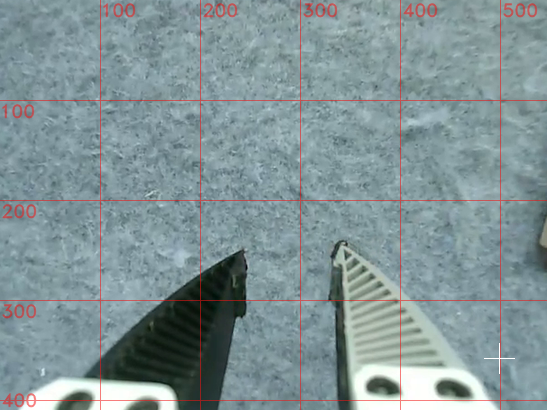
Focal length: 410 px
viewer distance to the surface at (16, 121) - 6.1 in
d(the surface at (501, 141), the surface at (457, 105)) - 0.8 in
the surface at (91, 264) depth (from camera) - 6.2 in
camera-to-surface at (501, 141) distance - 5.7 in
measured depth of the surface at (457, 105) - 5.7 in
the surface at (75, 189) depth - 6.1 in
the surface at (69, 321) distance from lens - 6.3 in
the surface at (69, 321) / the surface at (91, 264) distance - 1.0 in
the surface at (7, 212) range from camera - 6.2 in
